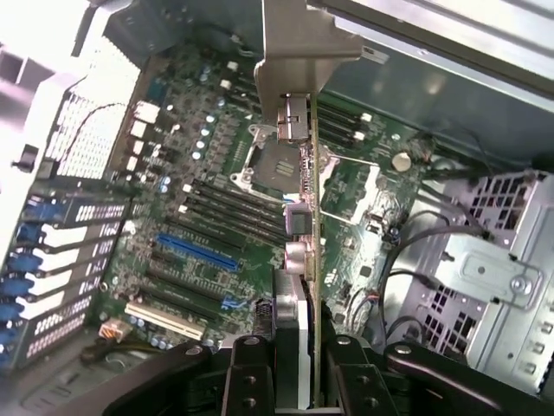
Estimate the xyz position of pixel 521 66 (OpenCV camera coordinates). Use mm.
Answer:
(158, -94, 217)

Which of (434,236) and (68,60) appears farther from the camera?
(434,236)

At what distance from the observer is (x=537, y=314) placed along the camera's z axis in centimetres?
29.1

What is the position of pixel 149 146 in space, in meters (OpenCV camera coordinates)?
(-0.135, -0.069, 0.362)

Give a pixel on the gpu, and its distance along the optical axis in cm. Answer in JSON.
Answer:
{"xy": [305, 261], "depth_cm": 13.2}

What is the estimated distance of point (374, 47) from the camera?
0.771ft

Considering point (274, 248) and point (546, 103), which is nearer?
point (546, 103)

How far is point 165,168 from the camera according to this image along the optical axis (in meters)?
0.366

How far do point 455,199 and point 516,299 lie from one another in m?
0.126

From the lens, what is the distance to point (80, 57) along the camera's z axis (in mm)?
230

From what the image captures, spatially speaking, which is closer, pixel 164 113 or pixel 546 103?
pixel 546 103

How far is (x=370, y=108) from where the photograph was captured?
35.7cm

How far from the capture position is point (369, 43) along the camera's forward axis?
23.2 cm

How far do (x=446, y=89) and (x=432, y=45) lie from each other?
4.8 cm

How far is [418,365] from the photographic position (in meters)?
0.093

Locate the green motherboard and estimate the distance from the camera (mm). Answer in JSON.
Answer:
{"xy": [216, 172], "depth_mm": 366}

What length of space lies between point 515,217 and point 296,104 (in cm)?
27.4

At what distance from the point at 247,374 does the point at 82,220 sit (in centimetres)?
25.6

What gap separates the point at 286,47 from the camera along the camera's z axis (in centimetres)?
9.2
